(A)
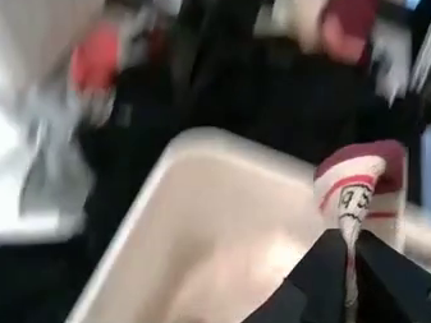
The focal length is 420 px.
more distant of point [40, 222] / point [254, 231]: point [40, 222]
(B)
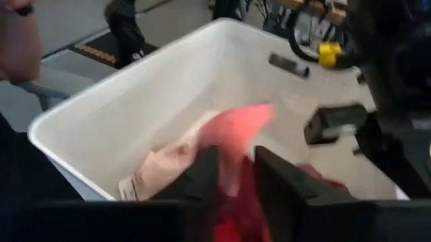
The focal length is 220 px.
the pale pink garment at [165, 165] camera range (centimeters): 33.8
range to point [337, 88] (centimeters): 37.1
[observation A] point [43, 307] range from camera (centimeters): 36.4
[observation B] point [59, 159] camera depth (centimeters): 16.6
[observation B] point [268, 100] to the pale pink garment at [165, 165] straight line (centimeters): 24.8
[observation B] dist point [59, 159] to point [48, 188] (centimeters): 25.7
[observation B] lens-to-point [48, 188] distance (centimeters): 35.6
